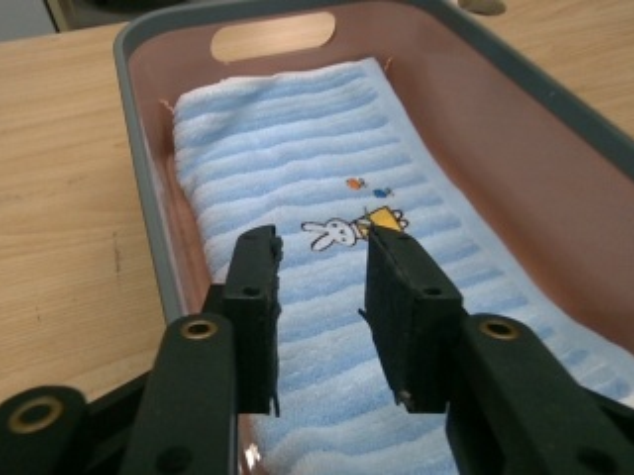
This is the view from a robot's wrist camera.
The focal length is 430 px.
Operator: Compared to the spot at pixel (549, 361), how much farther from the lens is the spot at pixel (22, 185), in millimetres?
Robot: 199 mm
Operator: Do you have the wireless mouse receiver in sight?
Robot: No
